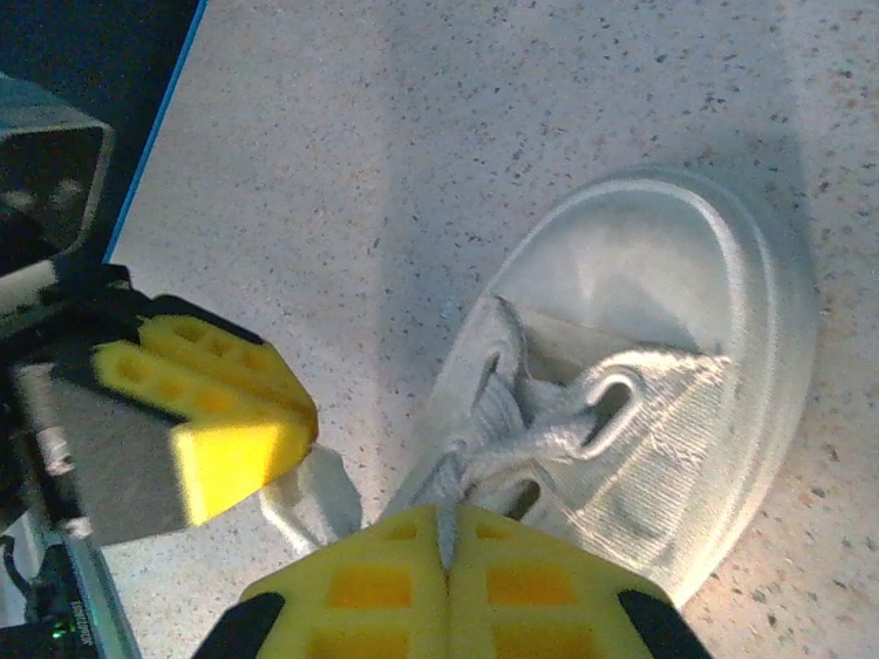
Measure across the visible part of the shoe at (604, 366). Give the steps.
Real size: about 9.3 cm
Edges: (467, 317), (793, 434)
Size in the image = sqrt((793 - 467)^2 + (434 - 317)^2) = 346 px
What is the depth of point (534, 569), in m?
0.07
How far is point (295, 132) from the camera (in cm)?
35.4
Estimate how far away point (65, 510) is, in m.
0.16
